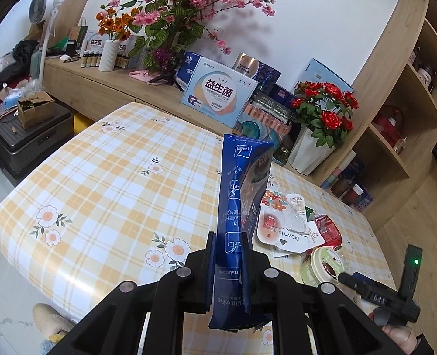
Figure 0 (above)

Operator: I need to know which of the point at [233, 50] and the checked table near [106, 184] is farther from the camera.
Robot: The point at [233, 50] is deeper.
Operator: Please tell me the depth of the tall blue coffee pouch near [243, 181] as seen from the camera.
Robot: Looks like 13.6 centimeters.
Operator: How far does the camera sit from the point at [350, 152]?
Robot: Around 66.3 centimeters.
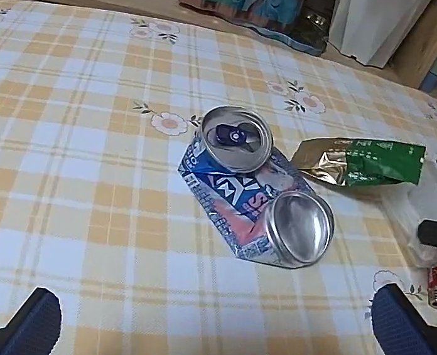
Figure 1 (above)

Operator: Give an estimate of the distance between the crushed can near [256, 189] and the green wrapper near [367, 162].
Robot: approx 9.6 centimeters
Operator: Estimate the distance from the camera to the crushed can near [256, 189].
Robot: Around 27.1 centimeters.
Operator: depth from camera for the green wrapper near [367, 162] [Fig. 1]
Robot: 29.1 centimeters.
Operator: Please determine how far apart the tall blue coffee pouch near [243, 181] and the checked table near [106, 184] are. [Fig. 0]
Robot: 25.6 centimeters
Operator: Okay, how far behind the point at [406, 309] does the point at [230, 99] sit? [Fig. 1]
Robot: That's about 27.8 centimeters.
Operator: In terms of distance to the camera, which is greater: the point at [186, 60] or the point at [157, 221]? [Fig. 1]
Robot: The point at [186, 60] is farther.
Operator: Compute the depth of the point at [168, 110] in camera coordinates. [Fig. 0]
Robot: Around 72.1 centimeters.
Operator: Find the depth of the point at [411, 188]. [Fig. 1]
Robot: Roughly 28.6 centimeters from the viewpoint.
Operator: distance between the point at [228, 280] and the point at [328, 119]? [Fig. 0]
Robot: It's about 65.2 centimeters.
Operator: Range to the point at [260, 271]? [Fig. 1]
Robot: The camera is 24.0 centimeters from the point at [260, 271].
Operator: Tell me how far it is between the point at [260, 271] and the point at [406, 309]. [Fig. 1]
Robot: It's about 15.0 centimeters.
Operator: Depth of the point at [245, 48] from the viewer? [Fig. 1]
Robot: It's about 46.7 centimeters away.
